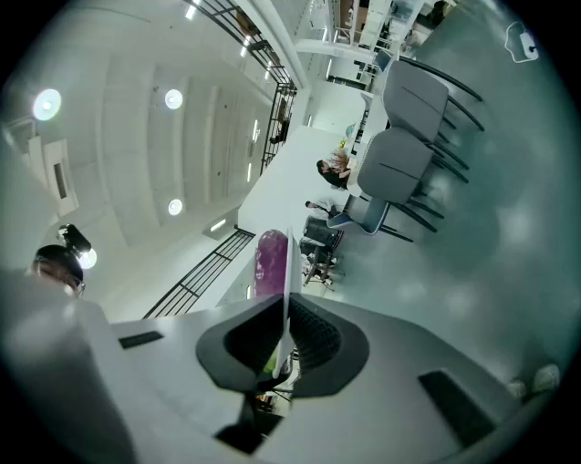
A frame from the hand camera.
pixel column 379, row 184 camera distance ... 0.70 m
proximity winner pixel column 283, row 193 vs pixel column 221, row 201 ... pixel column 283, row 193
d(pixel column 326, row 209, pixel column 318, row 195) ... 0.54 m
